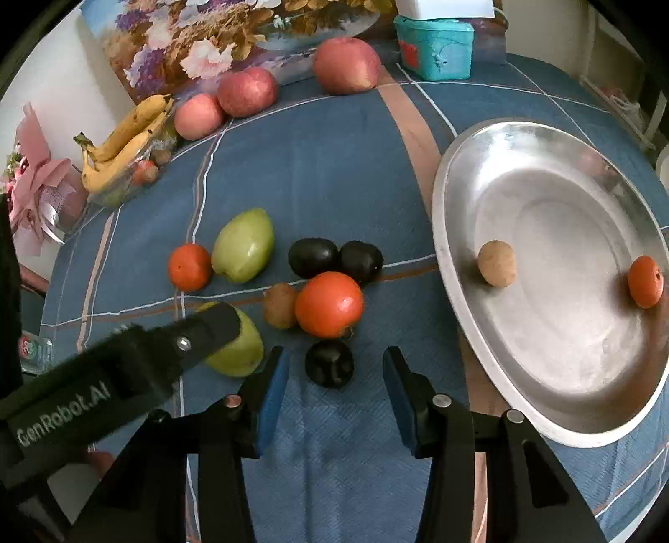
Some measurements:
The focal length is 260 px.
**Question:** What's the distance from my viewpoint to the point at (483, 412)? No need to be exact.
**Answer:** about 0.11 m

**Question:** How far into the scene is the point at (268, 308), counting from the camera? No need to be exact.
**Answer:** about 0.14 m

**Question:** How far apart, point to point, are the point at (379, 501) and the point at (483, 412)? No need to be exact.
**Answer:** about 0.08 m

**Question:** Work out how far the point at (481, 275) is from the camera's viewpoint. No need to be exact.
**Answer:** about 0.13 m

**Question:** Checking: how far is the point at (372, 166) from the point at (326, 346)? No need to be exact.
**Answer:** about 0.14 m

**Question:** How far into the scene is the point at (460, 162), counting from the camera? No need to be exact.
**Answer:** about 0.14 m

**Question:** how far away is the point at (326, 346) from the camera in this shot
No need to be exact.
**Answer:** about 0.13 m

